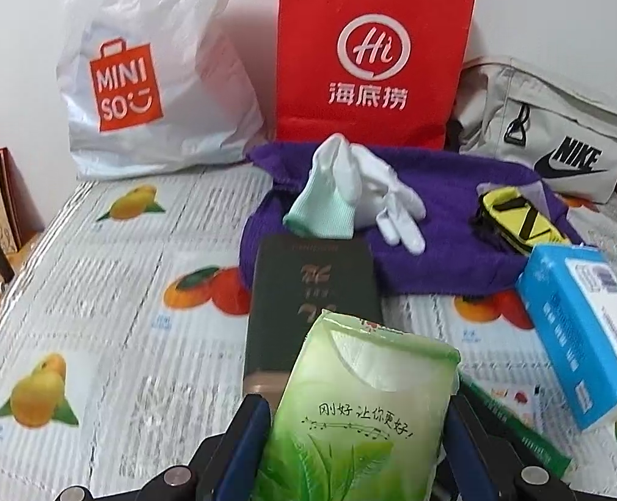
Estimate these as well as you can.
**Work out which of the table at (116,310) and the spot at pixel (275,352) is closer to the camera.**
the spot at pixel (275,352)

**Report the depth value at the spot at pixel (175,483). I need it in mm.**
approximately 66 millimeters

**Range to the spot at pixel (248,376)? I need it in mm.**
approximately 181 millimeters

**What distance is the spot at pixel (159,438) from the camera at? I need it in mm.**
approximately 203 millimeters

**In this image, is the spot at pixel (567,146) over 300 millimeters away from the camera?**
yep

